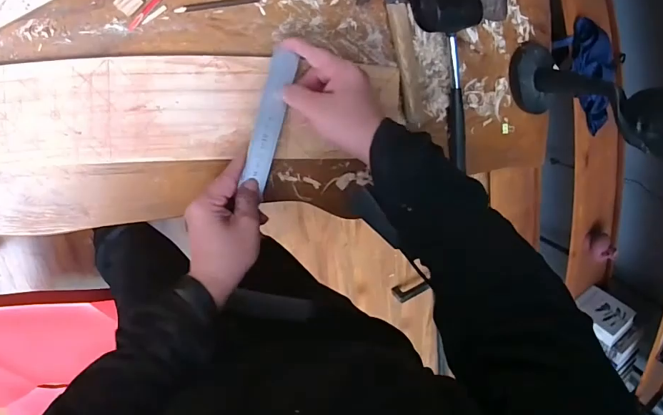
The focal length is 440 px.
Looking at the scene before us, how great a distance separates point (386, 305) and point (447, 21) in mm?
1294

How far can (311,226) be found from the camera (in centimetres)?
138.1

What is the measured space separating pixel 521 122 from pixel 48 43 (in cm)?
68.3

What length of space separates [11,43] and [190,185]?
0.853 feet

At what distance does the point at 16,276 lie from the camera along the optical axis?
3.368 ft

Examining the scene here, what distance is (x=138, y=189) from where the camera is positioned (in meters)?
0.463

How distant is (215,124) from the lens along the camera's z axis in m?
0.466

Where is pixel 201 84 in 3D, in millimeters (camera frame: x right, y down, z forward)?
(-134, -132, 444)

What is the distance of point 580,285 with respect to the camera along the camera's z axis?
1.229 m

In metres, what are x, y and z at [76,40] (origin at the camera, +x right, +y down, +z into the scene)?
(-0.255, -0.180, 0.380)

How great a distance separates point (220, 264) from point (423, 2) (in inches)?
15.51

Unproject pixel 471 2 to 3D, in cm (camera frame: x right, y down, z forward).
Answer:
(20.0, -25.8, 51.6)

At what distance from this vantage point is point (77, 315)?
74.6 centimetres

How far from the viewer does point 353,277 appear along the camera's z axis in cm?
151.1

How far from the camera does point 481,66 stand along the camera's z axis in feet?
2.001

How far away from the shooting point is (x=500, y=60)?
0.626 m
